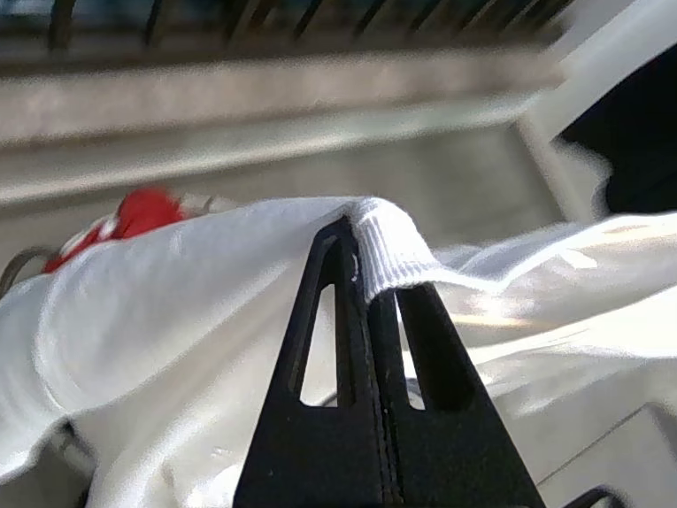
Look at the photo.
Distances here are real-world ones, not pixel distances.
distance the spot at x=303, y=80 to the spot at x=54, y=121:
0.435 metres
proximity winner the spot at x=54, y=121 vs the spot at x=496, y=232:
The spot at x=54, y=121
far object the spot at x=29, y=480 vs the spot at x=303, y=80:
The spot at x=303, y=80
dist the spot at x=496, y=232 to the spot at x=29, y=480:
1.160 metres
